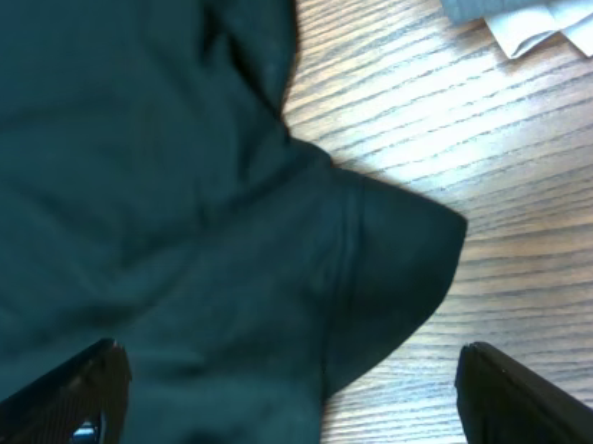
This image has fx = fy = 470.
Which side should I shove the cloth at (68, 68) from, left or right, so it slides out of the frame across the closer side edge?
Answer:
Right
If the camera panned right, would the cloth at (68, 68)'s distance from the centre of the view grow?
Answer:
Yes
